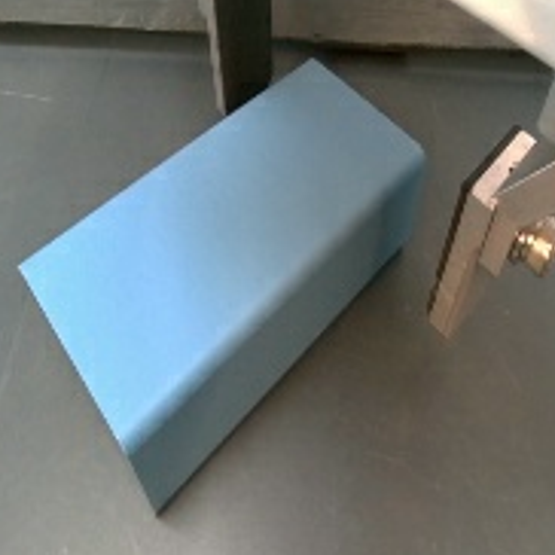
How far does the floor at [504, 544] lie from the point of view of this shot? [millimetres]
115 mm
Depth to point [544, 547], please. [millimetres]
114 mm
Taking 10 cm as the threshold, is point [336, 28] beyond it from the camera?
yes
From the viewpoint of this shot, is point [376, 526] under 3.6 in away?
no
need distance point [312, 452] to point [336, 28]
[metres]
0.142 m
